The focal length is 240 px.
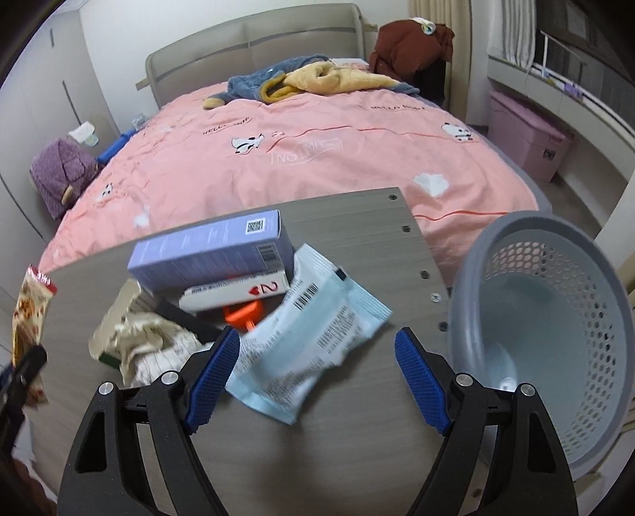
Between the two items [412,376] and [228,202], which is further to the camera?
[228,202]

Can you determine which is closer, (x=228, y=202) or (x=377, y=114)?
(x=228, y=202)

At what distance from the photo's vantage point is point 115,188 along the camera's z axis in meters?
0.555

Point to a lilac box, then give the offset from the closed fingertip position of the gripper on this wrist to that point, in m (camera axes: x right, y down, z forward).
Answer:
[210,250], offset (-0.082, -0.048, 0.042)

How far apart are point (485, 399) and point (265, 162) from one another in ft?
1.575

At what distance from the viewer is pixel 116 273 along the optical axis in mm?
234

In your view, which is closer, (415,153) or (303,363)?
(303,363)

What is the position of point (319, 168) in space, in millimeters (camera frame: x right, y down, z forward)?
(3, -170, 400)

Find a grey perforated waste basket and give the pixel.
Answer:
(556, 318)

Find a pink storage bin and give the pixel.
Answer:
(524, 135)

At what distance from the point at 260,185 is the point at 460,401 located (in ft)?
1.352

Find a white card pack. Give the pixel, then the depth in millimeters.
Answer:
(238, 292), 169 millimeters

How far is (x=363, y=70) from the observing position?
3.818ft

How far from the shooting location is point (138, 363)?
0.121 metres

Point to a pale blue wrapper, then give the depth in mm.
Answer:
(306, 337), 140 mm

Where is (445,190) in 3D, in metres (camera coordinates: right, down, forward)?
(0.220, -0.129, 0.364)

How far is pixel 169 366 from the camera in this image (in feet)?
0.399

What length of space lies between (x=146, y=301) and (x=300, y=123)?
18.85 inches

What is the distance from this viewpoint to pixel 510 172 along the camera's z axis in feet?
1.326

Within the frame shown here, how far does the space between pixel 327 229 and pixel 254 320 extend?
0.106m

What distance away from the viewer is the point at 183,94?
4.838 ft

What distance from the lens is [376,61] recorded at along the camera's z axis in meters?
1.051
